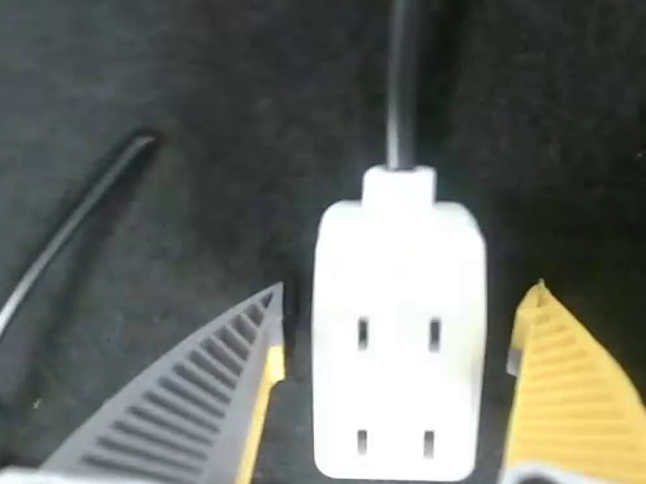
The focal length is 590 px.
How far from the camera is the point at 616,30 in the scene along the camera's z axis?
0.101 metres

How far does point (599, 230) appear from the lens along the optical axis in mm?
114

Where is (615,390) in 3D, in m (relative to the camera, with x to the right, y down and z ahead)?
(0.046, 0.023, 0.095)

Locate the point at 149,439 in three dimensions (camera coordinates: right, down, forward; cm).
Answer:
(-2.5, 2.8, 8.7)

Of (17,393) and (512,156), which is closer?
(512,156)

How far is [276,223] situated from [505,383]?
2.31 inches

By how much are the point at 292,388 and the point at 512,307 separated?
4.9cm

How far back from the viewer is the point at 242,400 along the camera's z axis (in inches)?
3.88

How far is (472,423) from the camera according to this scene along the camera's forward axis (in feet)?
0.345

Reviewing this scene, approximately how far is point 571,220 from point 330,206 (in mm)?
46

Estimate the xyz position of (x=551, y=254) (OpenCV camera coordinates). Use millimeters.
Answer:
(44, 2, 116)

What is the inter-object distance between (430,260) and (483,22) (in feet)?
0.139

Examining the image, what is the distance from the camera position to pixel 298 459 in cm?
13.6

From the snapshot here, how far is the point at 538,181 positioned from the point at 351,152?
3.6 centimetres

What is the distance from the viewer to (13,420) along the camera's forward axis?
5.41 inches

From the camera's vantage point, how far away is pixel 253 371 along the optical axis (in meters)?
0.104

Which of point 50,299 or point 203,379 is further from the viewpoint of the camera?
point 50,299

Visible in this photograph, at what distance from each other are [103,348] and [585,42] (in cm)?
11.3

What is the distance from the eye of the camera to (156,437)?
3.45 inches

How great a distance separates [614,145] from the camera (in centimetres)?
10.8

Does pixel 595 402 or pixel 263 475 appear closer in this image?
pixel 595 402
